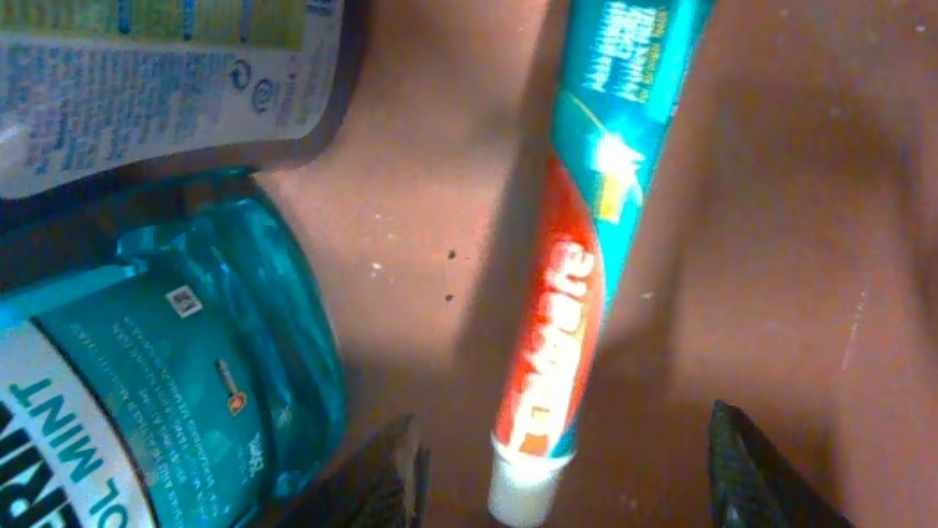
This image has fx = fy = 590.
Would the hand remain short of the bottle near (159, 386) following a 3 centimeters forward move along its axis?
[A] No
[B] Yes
A

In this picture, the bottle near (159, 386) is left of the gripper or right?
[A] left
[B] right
A

